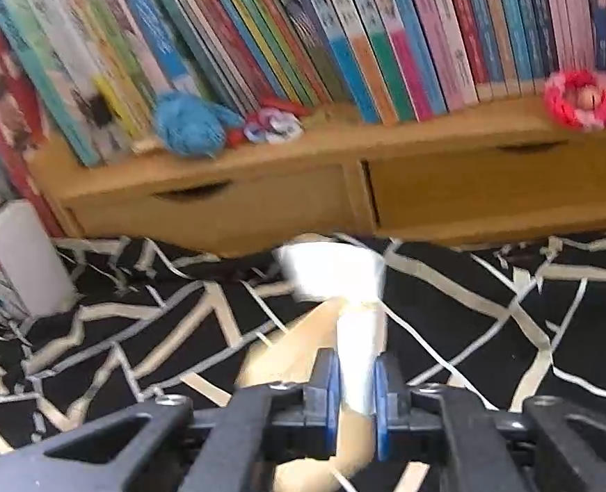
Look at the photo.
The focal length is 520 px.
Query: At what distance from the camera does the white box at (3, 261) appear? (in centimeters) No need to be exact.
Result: The depth is 37 centimeters.
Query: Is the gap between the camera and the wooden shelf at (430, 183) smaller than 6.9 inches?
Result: No.
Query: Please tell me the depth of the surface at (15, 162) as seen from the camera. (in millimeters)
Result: About 376 millimeters from the camera.
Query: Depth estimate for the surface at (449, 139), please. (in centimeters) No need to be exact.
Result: 31 centimeters from the camera.
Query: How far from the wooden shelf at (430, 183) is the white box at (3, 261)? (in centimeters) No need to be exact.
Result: They're about 33 centimeters apart.
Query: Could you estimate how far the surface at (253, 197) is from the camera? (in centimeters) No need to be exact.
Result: Maybe 36 centimeters.
